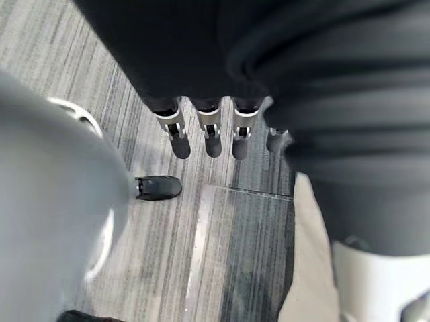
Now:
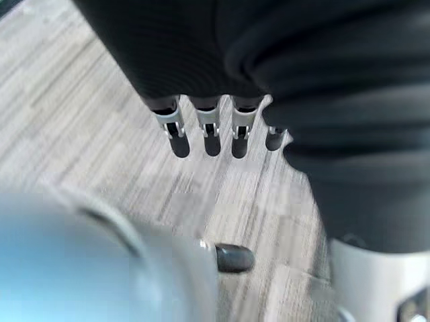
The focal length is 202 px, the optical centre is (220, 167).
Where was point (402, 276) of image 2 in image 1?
moved
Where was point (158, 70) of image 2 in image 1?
on the gripper
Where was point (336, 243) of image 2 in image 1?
on the gripper
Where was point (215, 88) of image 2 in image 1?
on the gripper
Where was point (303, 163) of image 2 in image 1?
on the gripper
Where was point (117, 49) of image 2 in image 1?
on the gripper
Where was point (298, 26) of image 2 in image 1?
on the gripper
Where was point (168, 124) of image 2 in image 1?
on the gripper
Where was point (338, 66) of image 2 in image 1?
on the gripper
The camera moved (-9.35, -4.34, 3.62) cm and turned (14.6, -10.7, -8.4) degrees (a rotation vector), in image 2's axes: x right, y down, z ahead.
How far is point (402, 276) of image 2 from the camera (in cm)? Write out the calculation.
Same point in image 1: it moved, so can't triangulate
Depth by eye ~ 7.4 cm
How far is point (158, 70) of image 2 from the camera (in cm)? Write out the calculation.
Same point in image 1: it moves with the camera, so can't triangulate
Depth by eye ~ 7.2 cm
